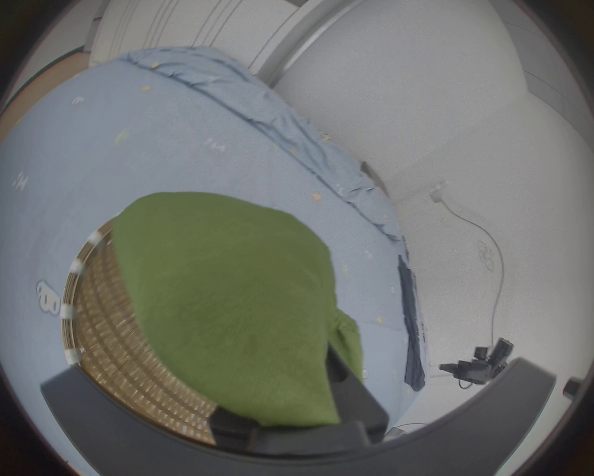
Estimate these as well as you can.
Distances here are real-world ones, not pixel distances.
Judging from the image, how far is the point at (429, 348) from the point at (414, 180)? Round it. 148 cm
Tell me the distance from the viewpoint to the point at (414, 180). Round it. 135 cm
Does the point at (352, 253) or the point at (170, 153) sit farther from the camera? The point at (352, 253)
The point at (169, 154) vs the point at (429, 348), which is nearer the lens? The point at (169, 154)
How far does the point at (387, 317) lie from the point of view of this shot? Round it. 52 cm
